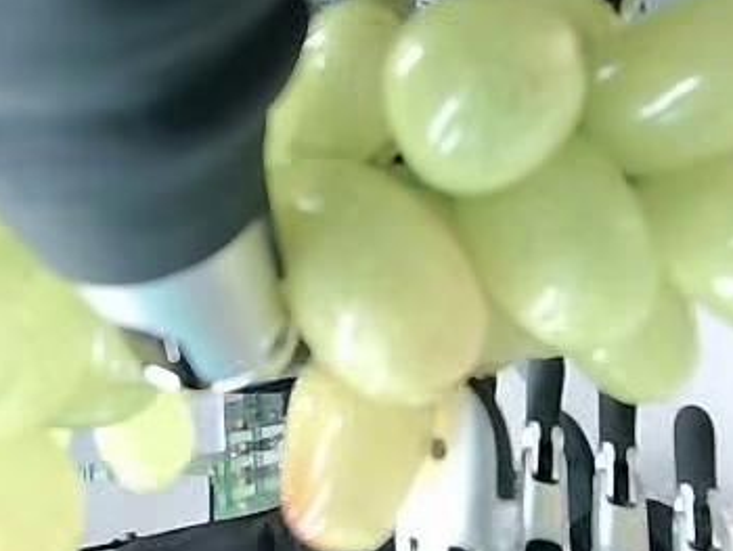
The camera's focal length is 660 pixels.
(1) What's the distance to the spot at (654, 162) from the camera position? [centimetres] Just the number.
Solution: 9
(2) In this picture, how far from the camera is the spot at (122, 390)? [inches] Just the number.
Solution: 4
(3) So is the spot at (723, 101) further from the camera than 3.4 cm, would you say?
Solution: Yes.
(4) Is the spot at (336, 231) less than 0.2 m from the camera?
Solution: Yes.
